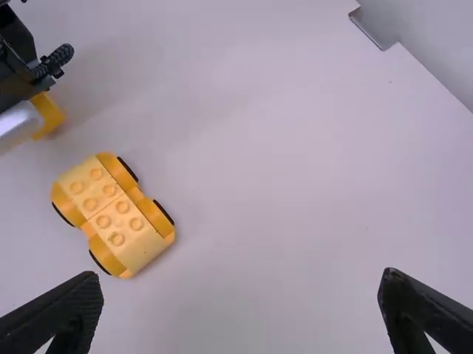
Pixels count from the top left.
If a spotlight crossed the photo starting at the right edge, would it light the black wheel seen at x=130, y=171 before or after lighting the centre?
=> after
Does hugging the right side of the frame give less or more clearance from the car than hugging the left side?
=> more
